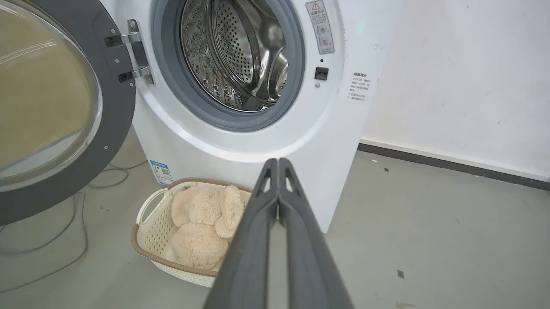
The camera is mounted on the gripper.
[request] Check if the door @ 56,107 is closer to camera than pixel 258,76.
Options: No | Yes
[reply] Yes
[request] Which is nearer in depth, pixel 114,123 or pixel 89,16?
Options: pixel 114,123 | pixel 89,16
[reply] pixel 89,16
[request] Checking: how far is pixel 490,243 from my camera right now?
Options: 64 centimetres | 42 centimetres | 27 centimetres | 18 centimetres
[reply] 64 centimetres
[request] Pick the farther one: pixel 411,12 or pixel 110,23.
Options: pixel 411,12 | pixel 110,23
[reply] pixel 411,12
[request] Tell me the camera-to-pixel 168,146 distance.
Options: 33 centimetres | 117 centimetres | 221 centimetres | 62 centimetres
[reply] 62 centimetres
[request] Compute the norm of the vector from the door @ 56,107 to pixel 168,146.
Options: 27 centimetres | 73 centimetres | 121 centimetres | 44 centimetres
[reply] 27 centimetres
